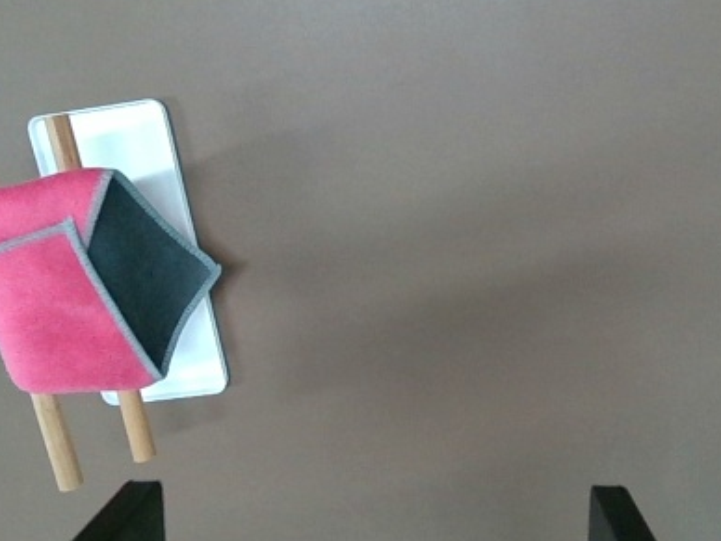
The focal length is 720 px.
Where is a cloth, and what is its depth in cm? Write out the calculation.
Position in the image: (88, 283)
Endpoints: (73, 172), (120, 390)
Size in pixels = √((120 − 73)² + (390 − 172)²) = 223 px
Actual size ≈ 14.5 cm
Distance from the camera = focal length × actual size ÷ size in pixels = 720 × 14.5 ÷ 223 = 46.8 cm
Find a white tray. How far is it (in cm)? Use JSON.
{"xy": [125, 134], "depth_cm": 54.3}
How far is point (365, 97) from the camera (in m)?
0.535
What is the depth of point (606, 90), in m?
0.527
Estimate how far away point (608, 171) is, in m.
0.541
